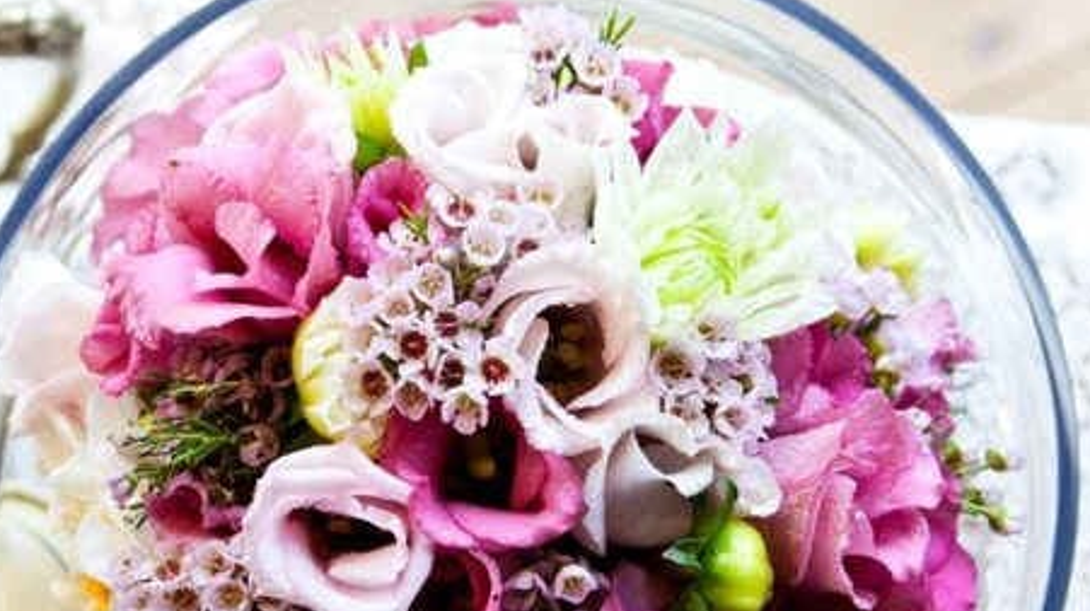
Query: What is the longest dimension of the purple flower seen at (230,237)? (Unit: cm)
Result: 7.1
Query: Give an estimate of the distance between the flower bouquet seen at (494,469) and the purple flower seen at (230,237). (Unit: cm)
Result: 6.7
